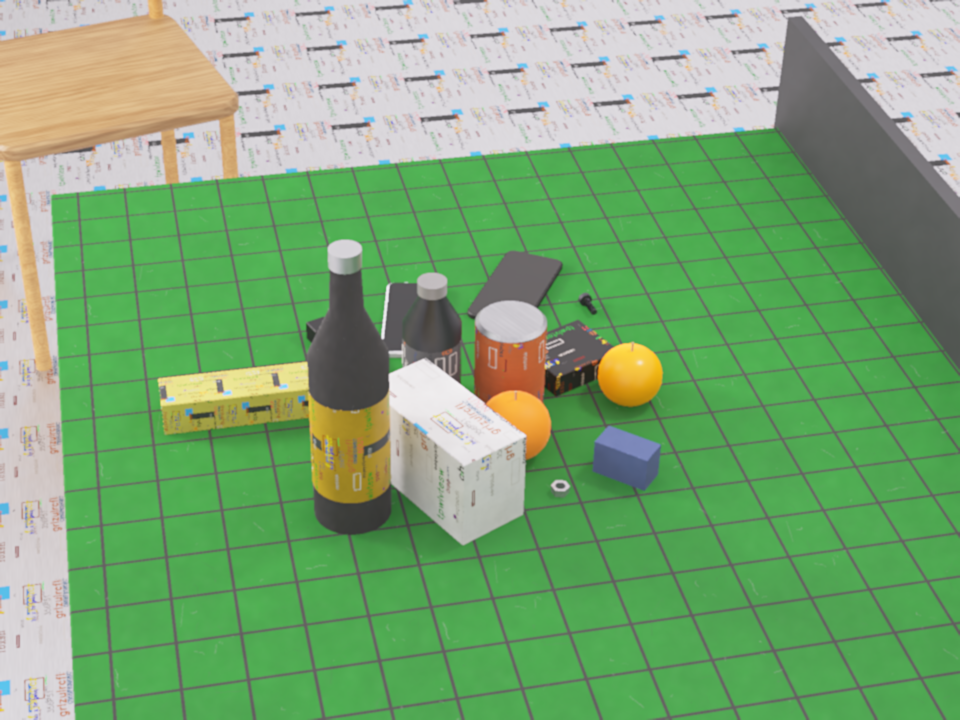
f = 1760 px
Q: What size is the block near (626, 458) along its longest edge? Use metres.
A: 0.07 metres
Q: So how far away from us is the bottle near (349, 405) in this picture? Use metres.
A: 1.61 metres
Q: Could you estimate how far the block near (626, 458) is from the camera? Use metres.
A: 1.75 metres
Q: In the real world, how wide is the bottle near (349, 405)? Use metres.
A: 0.07 metres
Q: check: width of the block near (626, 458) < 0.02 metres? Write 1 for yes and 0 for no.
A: 0
